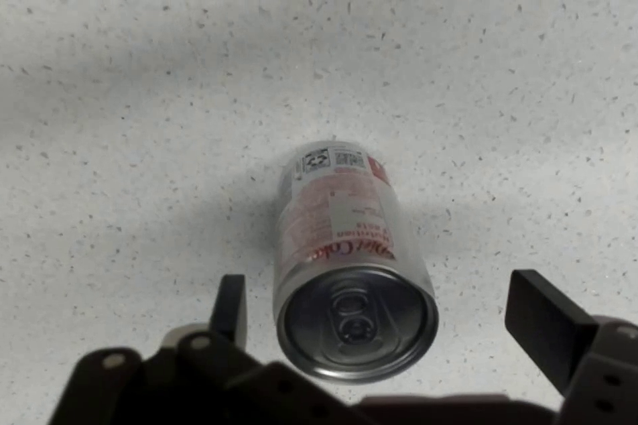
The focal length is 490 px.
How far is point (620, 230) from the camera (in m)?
0.266
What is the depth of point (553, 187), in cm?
25.3
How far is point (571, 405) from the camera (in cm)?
8.2
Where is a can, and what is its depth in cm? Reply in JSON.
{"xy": [354, 304], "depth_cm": 16.1}
